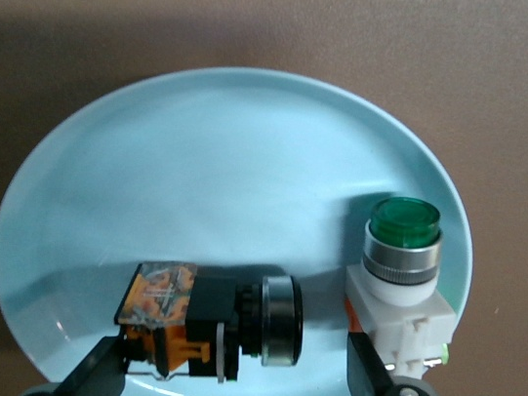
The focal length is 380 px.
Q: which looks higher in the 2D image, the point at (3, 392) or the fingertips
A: the fingertips
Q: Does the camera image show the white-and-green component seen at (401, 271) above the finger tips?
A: yep
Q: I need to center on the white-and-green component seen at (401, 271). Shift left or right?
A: right
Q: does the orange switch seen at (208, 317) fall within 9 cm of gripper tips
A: yep
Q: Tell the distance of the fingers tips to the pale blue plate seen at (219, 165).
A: 8 cm
